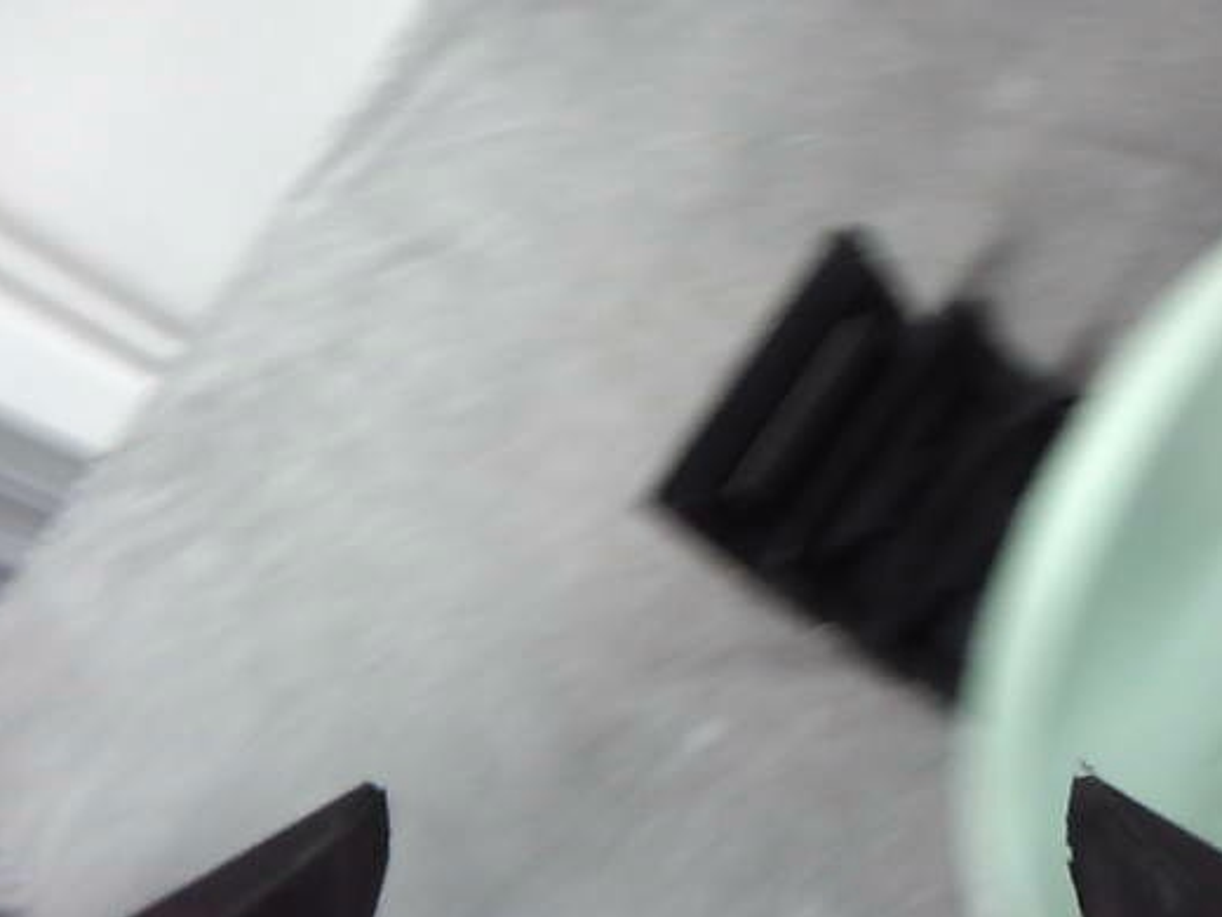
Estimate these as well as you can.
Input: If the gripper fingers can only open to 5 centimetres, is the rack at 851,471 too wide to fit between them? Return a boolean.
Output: true
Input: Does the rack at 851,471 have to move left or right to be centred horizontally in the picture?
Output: left
